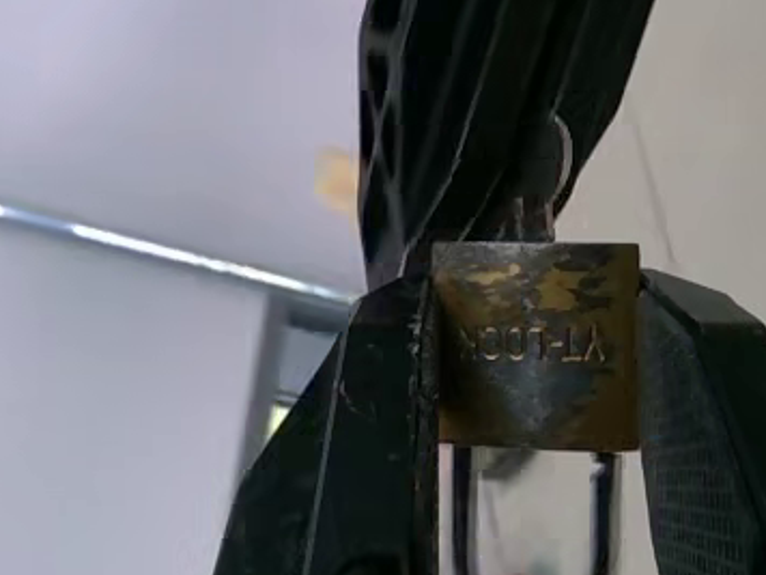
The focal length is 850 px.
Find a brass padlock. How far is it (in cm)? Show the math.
Location: (541, 352)
Opposite edges: (535, 244), (535, 449)
Span in the image = 449 - 244 = 205 px
Actual span ≈ 2.3 cm
Distance from the camera = focal length × actual span / span in the image = 850 × 2.3 / 205 = 9.5 cm
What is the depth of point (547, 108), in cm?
10.4
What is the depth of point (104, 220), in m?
0.942
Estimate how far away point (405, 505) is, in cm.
6.0
